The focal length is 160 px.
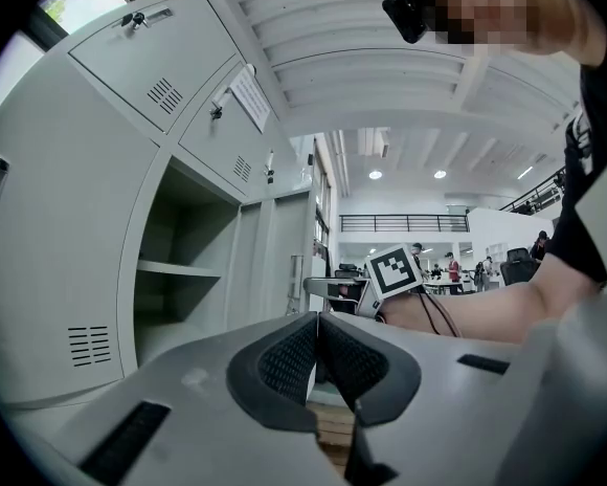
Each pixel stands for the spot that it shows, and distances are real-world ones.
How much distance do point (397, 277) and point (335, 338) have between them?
15.5cm

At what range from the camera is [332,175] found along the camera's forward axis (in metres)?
5.31

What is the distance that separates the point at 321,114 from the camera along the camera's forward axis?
1298 millimetres

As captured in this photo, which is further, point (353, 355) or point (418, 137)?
point (418, 137)

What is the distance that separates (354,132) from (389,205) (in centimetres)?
317.5

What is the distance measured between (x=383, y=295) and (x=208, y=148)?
47.3 cm

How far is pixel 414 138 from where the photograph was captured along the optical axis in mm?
3349

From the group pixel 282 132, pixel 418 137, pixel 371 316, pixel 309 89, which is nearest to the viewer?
pixel 371 316

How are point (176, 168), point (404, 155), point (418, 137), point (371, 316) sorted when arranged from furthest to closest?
point (404, 155)
point (418, 137)
point (176, 168)
point (371, 316)

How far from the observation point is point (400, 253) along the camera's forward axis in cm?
20.2

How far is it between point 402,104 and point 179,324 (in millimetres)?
2134

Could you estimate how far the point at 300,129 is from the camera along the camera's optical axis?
1477mm

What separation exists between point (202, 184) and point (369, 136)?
16.564 ft

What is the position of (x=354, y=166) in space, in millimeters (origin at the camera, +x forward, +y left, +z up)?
(5210, -1833, 2808)

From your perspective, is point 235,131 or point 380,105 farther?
point 380,105

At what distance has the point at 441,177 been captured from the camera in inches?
166.22

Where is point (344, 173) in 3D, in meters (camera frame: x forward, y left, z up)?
(5.417, -1.517, 2.584)

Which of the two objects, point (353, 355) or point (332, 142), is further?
point (332, 142)

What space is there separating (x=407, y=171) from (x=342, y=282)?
6.35m

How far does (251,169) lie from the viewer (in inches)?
19.24

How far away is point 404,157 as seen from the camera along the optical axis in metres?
4.18

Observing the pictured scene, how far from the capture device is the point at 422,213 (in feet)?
16.70

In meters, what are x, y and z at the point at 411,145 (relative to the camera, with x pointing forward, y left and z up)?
(3.601, -3.190, 2.898)
